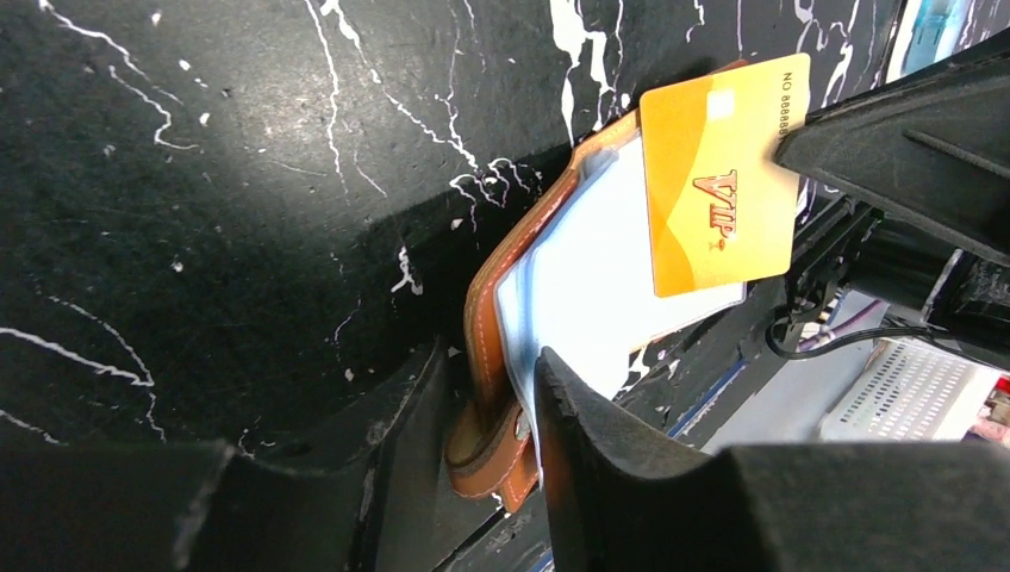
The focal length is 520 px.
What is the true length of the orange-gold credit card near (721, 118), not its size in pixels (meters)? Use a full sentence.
The longest measurement of the orange-gold credit card near (721, 118) is around 0.077 m.
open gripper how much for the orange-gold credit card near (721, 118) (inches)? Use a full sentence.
The orange-gold credit card near (721, 118) measures 2.0 in across.
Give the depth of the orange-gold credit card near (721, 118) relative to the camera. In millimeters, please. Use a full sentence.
The distance between the lens and the orange-gold credit card near (721, 118) is 172 mm.
